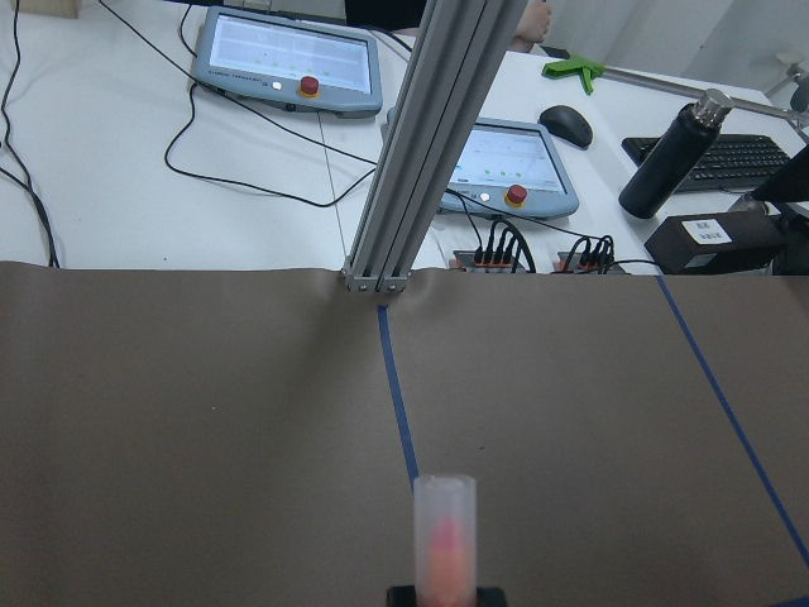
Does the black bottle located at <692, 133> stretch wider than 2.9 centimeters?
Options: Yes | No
Yes
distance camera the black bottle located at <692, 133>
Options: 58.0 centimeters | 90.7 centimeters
90.7 centimeters
